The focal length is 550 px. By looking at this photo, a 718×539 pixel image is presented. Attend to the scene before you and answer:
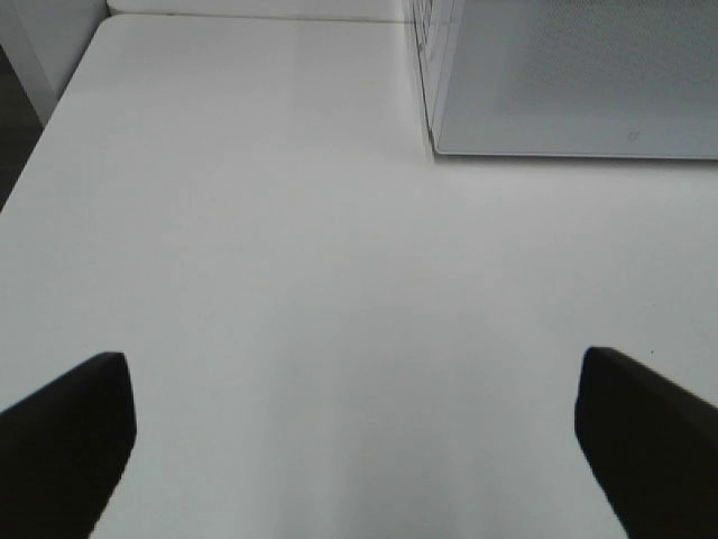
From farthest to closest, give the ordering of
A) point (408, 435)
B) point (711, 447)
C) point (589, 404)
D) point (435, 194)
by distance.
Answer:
1. point (435, 194)
2. point (408, 435)
3. point (589, 404)
4. point (711, 447)

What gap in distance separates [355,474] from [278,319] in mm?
128

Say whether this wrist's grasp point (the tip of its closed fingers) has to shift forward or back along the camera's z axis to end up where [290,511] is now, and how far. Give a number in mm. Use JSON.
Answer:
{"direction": "forward", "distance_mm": 218}

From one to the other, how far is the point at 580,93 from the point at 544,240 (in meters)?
0.132

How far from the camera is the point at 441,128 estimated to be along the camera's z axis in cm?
51.4

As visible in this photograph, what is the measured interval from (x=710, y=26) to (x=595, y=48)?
0.284ft

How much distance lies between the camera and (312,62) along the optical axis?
2.123 ft

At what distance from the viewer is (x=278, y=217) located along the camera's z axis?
0.493 m

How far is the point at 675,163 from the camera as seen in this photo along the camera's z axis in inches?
21.54

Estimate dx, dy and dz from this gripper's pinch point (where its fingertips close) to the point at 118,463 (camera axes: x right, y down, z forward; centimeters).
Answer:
(-4.8, 1.2, -0.8)

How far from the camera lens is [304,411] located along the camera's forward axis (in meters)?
0.379

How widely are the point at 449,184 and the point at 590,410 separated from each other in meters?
0.419

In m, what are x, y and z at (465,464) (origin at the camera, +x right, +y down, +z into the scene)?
(0.070, 0.141, 0.360)

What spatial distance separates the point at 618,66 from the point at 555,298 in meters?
0.200

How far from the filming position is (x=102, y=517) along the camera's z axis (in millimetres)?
334

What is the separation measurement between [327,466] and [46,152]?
1.340ft

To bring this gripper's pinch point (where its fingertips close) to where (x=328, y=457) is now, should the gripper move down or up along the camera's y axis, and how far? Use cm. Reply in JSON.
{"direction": "down", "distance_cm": 10.6}

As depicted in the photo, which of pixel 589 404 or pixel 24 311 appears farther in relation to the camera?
pixel 24 311

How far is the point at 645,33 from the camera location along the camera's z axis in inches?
17.32

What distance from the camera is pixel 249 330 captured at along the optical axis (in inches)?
16.47

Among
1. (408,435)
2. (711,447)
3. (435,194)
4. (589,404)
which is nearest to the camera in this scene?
(711,447)

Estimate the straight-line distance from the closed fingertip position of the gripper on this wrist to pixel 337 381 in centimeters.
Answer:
28.1

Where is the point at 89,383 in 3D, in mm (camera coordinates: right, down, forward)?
(-49, 25, 102)

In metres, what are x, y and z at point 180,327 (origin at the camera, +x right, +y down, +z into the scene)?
(-0.133, 0.062, 0.419)

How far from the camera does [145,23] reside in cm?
69.1

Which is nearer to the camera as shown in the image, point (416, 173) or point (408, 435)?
point (408, 435)

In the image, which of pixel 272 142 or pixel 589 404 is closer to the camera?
pixel 589 404
